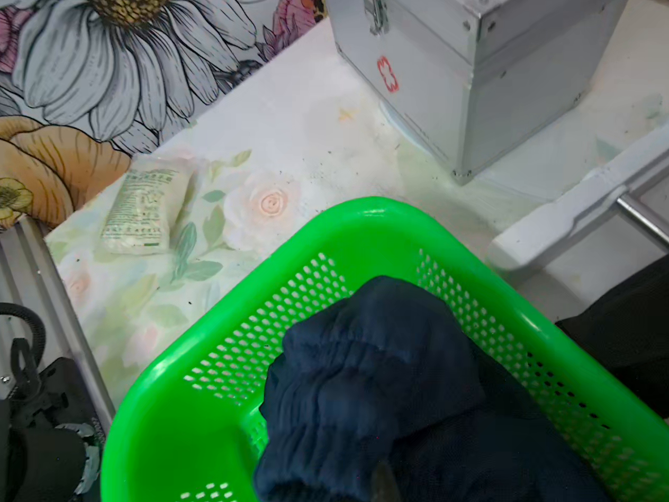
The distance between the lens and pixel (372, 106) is 42.2 cm.
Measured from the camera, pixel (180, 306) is 37.6 cm away.
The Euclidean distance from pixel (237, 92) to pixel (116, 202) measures 19.4 cm.
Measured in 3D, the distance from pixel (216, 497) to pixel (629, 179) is 39.3 cm.
